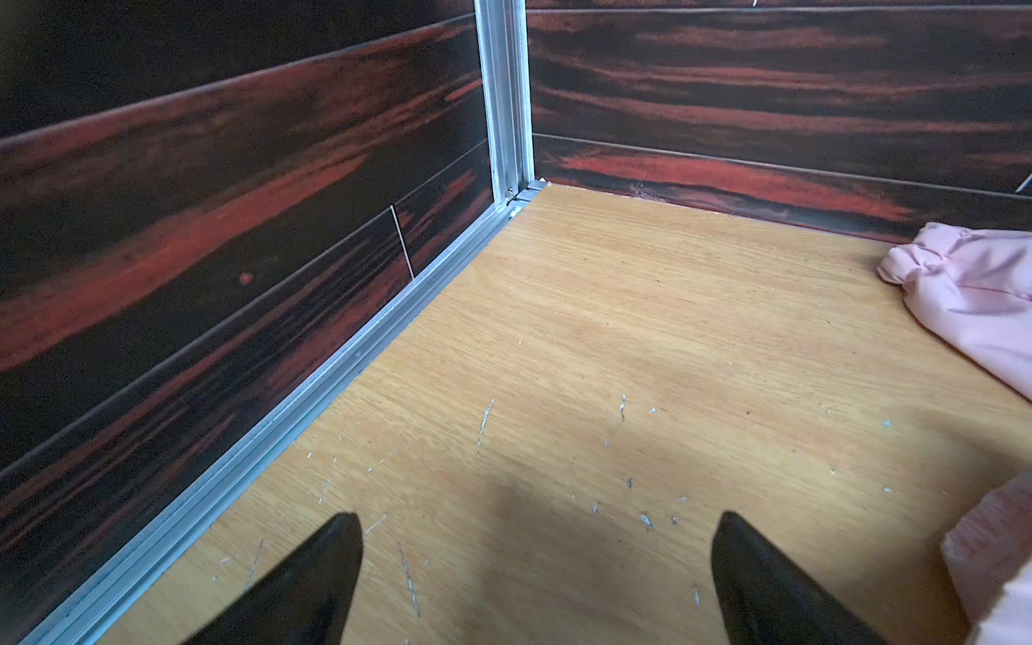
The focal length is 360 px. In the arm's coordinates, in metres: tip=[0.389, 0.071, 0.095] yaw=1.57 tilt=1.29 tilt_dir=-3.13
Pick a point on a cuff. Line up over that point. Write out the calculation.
Cuff: at (914, 262)
Going straight down, the gripper lands at: (538, 623)
Gap right in the image ≈ 0.288 m
Gap up in the image ≈ 0.194 m
Image right, in the arm's axes = (cos(yaw), sin(yaw)) = (cos(1.57), sin(1.57)) = (0.001, 1.000)
Image up, in the arm's axes = (-sin(yaw), cos(yaw)) = (-1.000, 0.001)
Move = gap right × image right + gap up × image up = 0.288 × (0.001, 1.000) + 0.194 × (-1.000, 0.001) = (-0.194, 0.288) m
Target = tip + move = (0.389, 0.071) + (-0.194, 0.288) = (0.195, 0.359) m
Distance to move = √((-0.194)² + 0.288²) = 0.347 m
Already lined up (within 0.02 m)? 0.347 ≥ 0.02, so no
